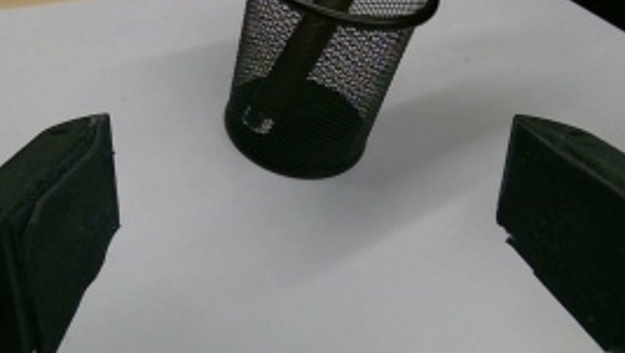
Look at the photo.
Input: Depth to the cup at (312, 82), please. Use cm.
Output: roughly 22.8 centimeters
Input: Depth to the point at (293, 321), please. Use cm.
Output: roughly 21.5 centimeters
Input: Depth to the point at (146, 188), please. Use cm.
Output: roughly 24.1 centimeters
